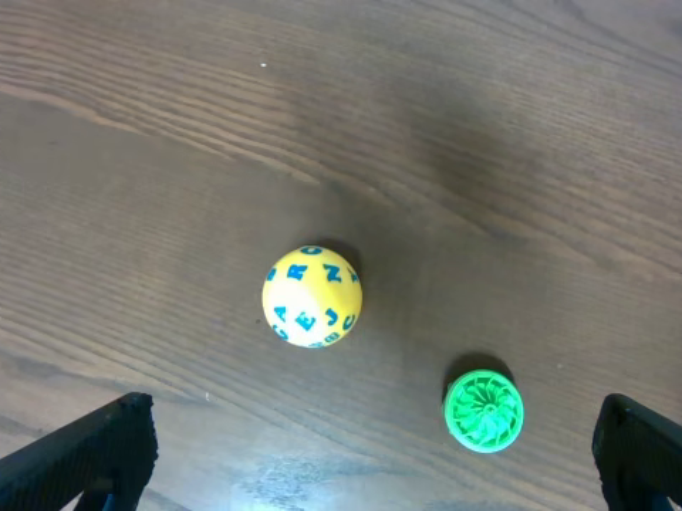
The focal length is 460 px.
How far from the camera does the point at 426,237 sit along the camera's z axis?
355 millimetres

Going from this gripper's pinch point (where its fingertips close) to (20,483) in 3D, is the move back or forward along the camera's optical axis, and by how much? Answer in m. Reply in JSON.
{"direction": "back", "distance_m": 0.032}

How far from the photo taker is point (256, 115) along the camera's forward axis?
39.0 centimetres

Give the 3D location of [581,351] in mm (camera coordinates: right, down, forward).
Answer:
(177, 70, 327)

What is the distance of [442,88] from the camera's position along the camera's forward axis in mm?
391

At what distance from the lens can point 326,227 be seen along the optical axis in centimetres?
36.1

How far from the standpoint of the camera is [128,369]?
33.7cm

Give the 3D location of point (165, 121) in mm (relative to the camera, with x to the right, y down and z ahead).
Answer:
(-145, -112, 392)

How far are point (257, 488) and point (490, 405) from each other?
165mm

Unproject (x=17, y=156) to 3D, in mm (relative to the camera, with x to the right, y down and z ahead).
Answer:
(-262, -80, 387)

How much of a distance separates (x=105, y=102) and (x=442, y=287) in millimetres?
319

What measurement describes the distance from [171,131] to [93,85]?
84 mm

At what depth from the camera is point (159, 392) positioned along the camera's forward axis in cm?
33.2

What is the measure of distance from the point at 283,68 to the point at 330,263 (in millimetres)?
204

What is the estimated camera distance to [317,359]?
0.334 meters

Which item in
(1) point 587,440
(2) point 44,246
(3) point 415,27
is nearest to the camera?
(1) point 587,440

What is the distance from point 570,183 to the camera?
36.3cm

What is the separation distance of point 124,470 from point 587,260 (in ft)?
1.142

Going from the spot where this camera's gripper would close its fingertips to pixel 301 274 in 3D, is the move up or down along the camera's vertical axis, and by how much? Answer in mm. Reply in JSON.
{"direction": "up", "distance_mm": 22}

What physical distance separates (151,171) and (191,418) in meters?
0.195

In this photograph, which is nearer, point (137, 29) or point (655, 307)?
point (655, 307)

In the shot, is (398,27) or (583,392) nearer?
(583,392)

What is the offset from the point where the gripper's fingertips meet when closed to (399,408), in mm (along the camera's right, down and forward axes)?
(37, 74, 227)

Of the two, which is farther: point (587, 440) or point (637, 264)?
point (637, 264)

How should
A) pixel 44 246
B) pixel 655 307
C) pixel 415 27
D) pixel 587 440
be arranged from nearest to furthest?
pixel 587 440
pixel 655 307
pixel 44 246
pixel 415 27

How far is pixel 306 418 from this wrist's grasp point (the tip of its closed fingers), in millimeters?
243

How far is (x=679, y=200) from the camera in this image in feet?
1.165
